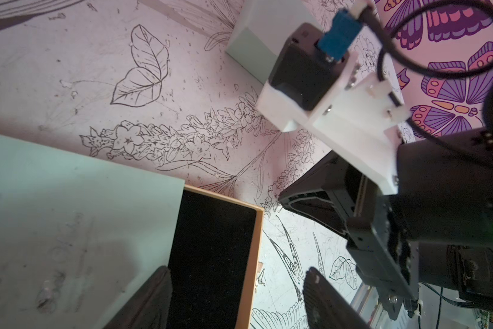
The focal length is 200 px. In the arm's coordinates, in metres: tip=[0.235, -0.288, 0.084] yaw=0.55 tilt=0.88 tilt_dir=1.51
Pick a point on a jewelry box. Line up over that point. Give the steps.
Jewelry box: pixel (69, 224)
Going straight down, the gripper lands at: (195, 258)
Offset right in the image ≈ -0.068 m
Offset up in the image ≈ 0.023 m
Image right, in the arm's axes = (cos(yaw), sin(yaw)) = (cos(0.55), sin(0.55)) = (0.853, 0.523)
Image up, in the arm's axes = (-sin(yaw), cos(yaw)) = (-0.523, 0.853)
Move = offset right * image right + offset up * image up = -0.068 * (0.853, 0.523) + 0.023 * (-0.523, 0.853) = (-0.070, -0.016) m
Goal = tip + move = (0.235, -0.288) + (-0.070, -0.016) = (0.165, -0.304) m
Distance to move = sqrt((-0.070)^2 + (-0.016)^2) = 0.072 m
Lined up before the move (within 0.02 m)? 0.072 >= 0.02, so no
